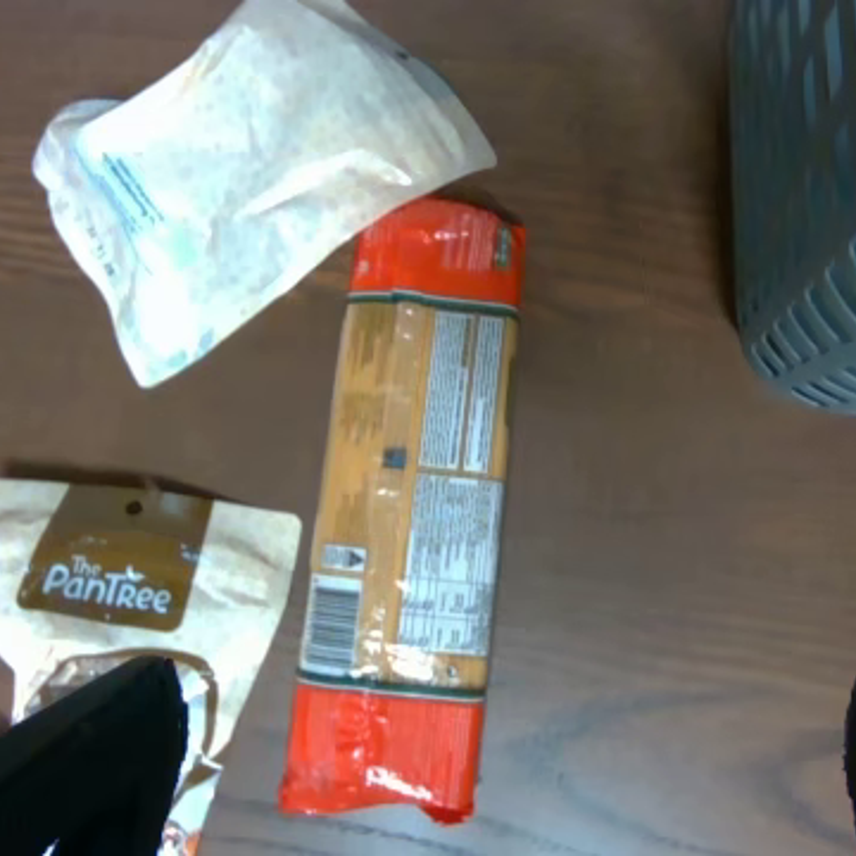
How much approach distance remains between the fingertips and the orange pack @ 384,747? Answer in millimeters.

Along the tool axis, the orange pack @ 384,747 sits beyond the tool tip by 173 millimeters.

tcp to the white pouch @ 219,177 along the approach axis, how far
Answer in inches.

The along-axis distance from the fingertips to the white pouch @ 219,177 works out to 12.4 inches.

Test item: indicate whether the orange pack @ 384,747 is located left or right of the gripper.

The lateral correction needed for the orange pack @ 384,747 is to the left.

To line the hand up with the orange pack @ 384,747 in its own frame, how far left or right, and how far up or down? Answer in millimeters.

The sideways and vertical offset from the gripper's axis to the orange pack @ 384,747 is 48 millimeters left and 205 millimeters down.

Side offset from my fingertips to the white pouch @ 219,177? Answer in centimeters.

The off-center distance of the white pouch @ 219,177 from the gripper centerline is 13.2 centimeters left.

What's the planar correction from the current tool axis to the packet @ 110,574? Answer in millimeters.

In the gripper's frame, pointing the fingers straight at the packet @ 110,574 calls for a shift of 173 millimeters left and 140 millimeters down.

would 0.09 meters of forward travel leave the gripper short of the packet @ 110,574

Yes

